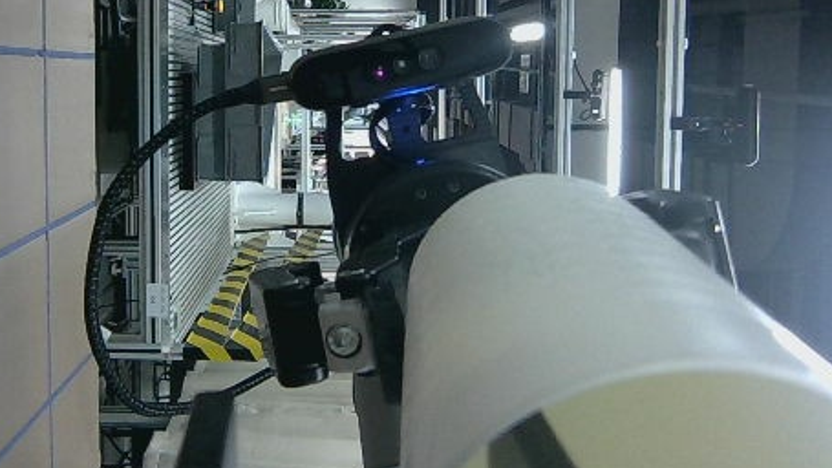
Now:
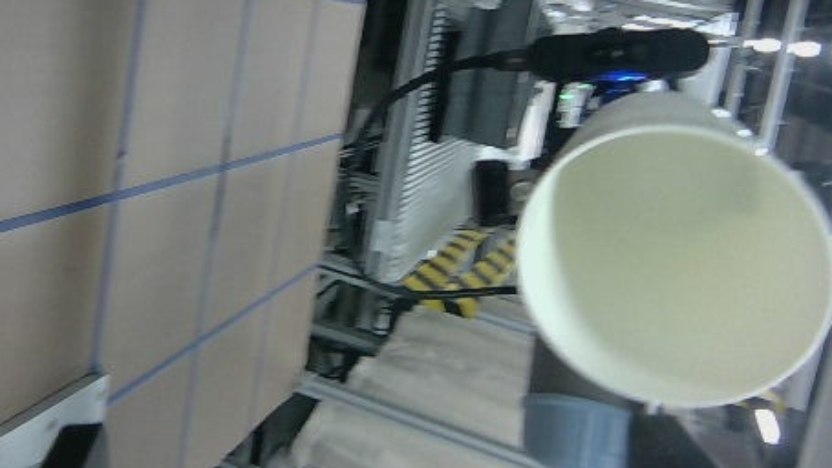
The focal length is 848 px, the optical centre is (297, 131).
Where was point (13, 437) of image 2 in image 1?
out of view
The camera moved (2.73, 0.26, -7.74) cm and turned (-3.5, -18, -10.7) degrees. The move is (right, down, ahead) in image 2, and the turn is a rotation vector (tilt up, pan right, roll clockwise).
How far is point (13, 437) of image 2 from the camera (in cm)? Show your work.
In image 1: out of view, so can't triangulate
Depth by eye ~ 85.7 cm
